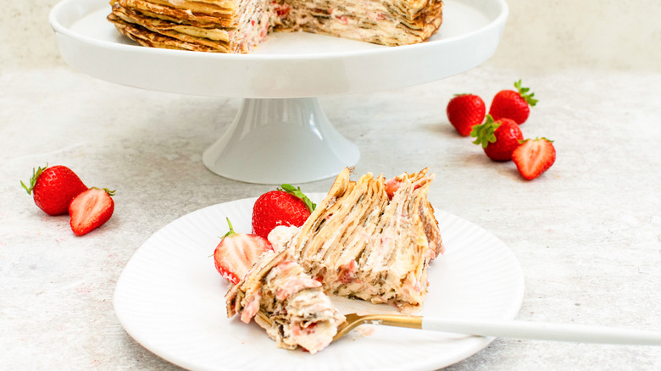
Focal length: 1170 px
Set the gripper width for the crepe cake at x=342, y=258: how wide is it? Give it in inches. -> ~2.6 inches
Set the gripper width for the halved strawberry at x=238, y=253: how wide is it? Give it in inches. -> ~1.1 inches
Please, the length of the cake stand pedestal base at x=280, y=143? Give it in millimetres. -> ~104 millimetres
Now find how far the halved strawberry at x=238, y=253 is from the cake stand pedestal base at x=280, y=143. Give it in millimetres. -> ~209 millimetres
